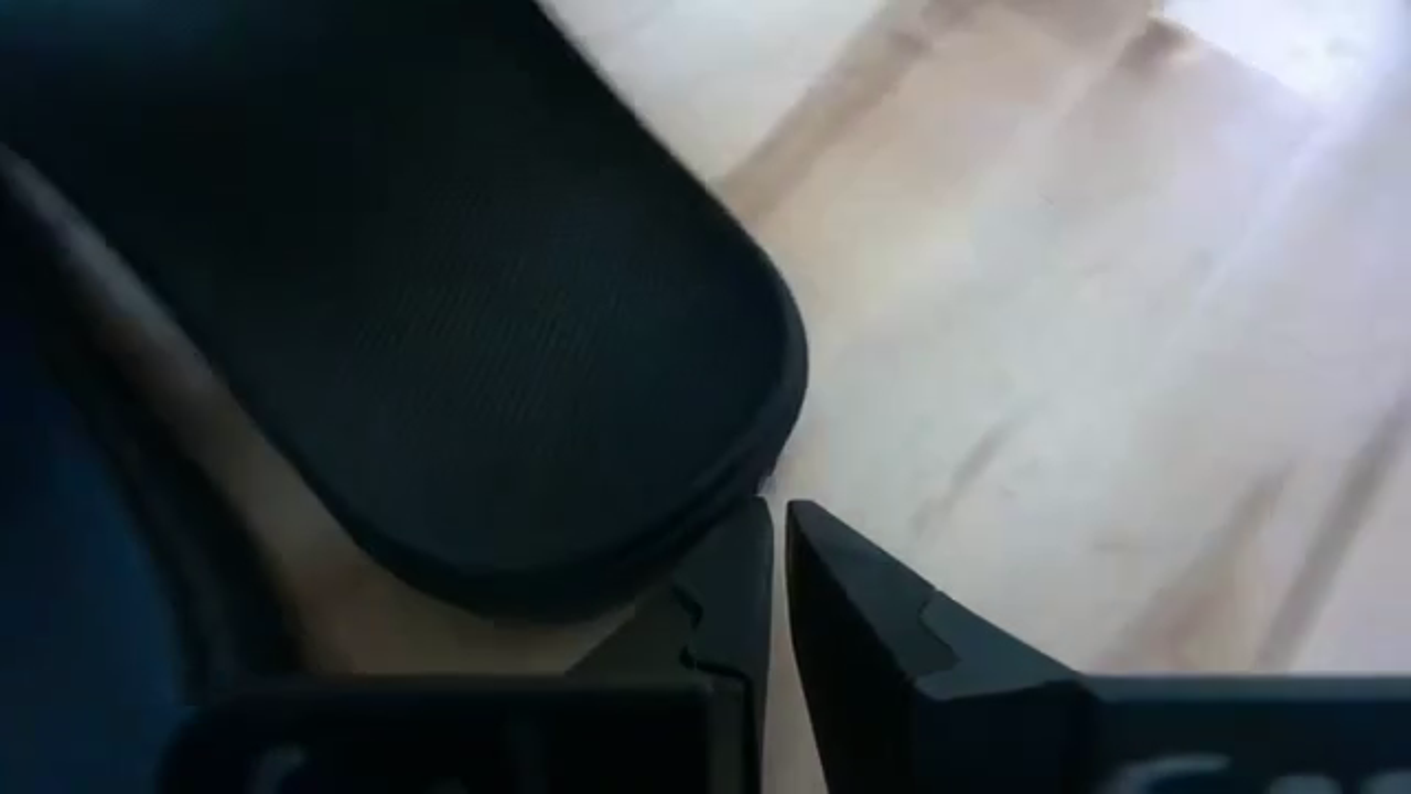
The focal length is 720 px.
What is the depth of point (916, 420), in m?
0.143
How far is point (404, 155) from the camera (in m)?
0.129
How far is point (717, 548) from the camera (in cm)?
8.5
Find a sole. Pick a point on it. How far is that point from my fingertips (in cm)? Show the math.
Where the fingertips would meet: at (778, 529), depth ≈ 11.0 cm
Sole: at (419, 309), depth ≈ 11.6 cm
Forward = object depth − fingertip depth = 11.6 − 11.0 = 0.6 cm
Right of the fingertips ≈ -5.8 cm
Down from the fingertips ≈ -3.4 cm
Straight-line distance = √(forward² + right² + down²) = √(0.6² + (-5.8)² + (-3.4)²) = 6.7 cm
